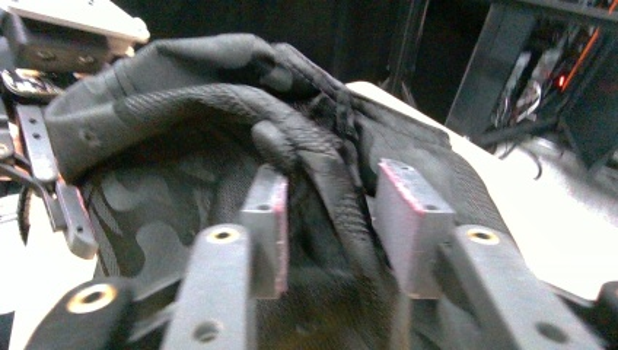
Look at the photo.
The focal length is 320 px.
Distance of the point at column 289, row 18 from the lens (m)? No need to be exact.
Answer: 1.13 m
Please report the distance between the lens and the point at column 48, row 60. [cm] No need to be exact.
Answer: 17 cm
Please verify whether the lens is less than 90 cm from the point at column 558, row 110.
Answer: no
